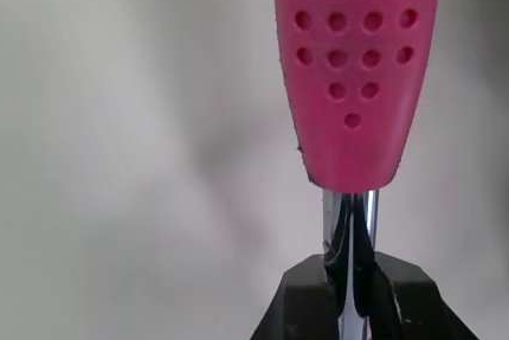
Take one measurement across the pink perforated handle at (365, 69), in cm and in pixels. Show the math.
Actual span ≈ 2.1 cm
Edge pixels: (283, 69), (425, 69)
Span in the image = 425 - 283 = 142 px
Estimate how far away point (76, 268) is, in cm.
11.9
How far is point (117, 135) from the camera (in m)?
0.104
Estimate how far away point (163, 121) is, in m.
0.105
